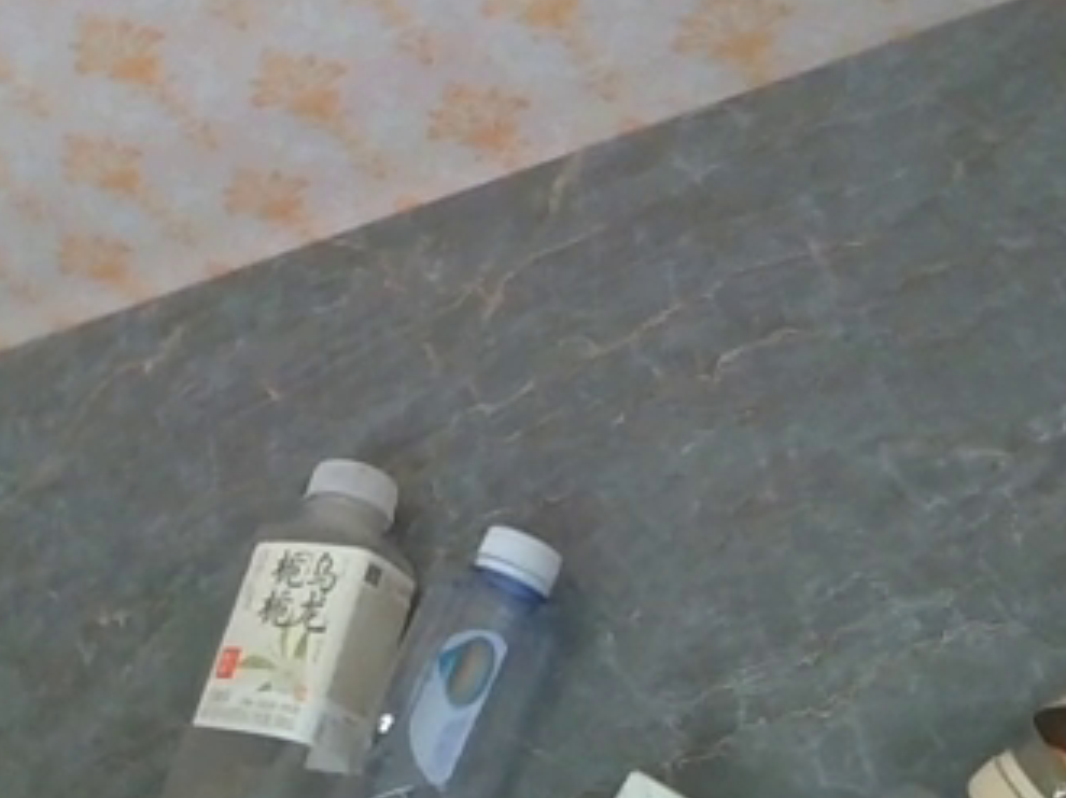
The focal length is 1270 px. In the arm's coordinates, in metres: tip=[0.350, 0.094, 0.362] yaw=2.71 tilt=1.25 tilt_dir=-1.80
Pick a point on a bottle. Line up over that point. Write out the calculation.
Bottle: pixel (305, 654)
Where the gripper would land: below the image
Gap right in the image ≈ -0.264 m
Gap up in the image ≈ 0.184 m
Image right, in the arm's axes = (cos(yaw), sin(yaw)) = (cos(2.71), sin(2.71)) = (-0.908, 0.418)
Image up, in the arm's axes = (-sin(yaw), cos(yaw)) = (-0.418, -0.908)
Move = gap right × image right + gap up × image up = -0.264 × (-0.908, 0.418) + 0.184 × (-0.418, -0.908) = (0.163, -0.277) m
Goal = tip + move = (0.350, 0.094) + (0.163, -0.277) = (0.513, -0.183) m
Distance to move = √(0.163² + (-0.277)²) = 0.321 m
Lined up to begin with (within 0.02 m)? 0.321 ≥ 0.02, so no
